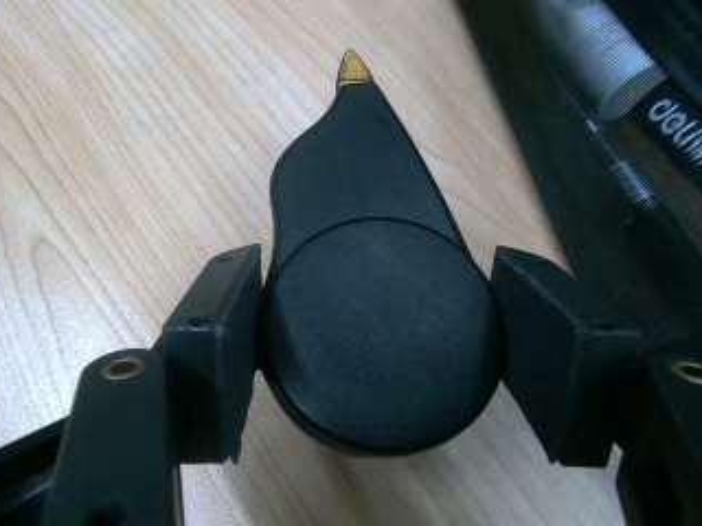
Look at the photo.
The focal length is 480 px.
Input: Pixel (x=477, y=360) is less than 4 centimeters from camera, true? Answer in JSON.
Output: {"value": false}
Input: closest to cam between pixel (x=246, y=55) and pixel (x=670, y=345)? Answer in JSON.
Output: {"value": "pixel (x=670, y=345)"}
Input: Please tell me the depth of pixel (x=654, y=239) as seen from the camera. Report lengths in centimeters. Answer in JSON.
Output: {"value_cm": 12}
